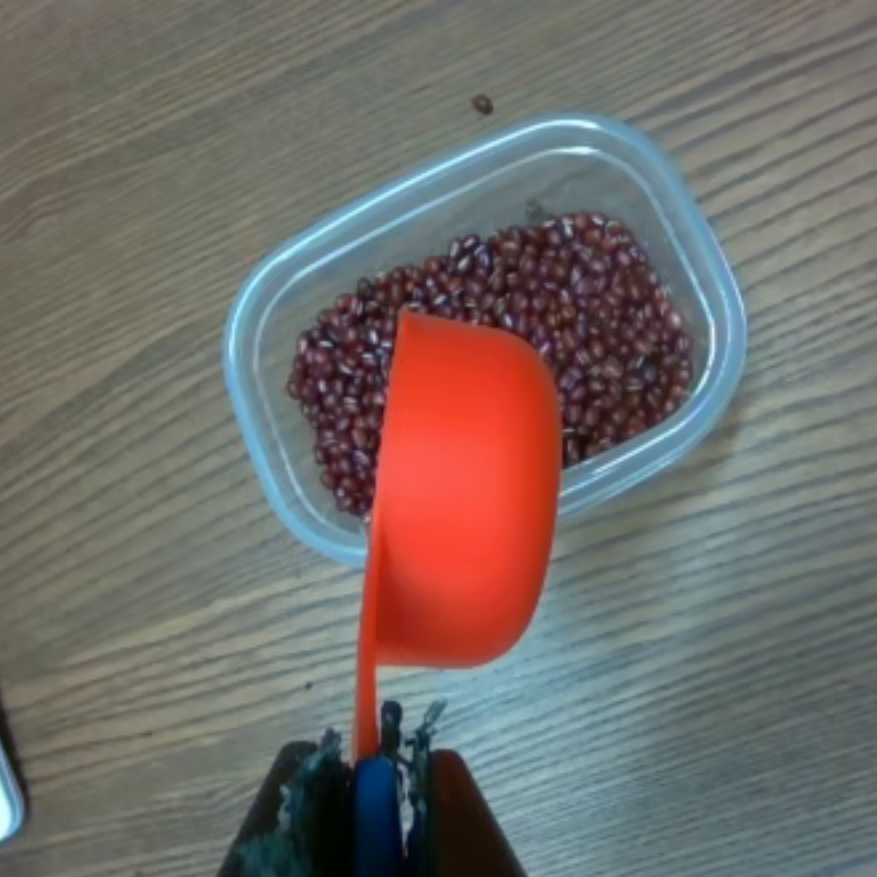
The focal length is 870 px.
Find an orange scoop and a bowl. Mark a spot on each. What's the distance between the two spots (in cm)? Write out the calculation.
Orange scoop: pixel (470, 454), depth ~ 12.5 cm
Bowl: pixel (571, 161), depth ~ 27.8 cm
Offset in the image plane ~ 10.8 cm
Depth offset = 27.8 - 12.5 = 15.3 cm
Total distance = sqrt(offset in the image plane**2 + depth offset**2) = sqrt(10.8**2 + 15.3**2) = 18.7 cm
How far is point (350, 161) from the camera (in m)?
0.367
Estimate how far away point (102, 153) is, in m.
0.400
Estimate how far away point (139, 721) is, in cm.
36.7
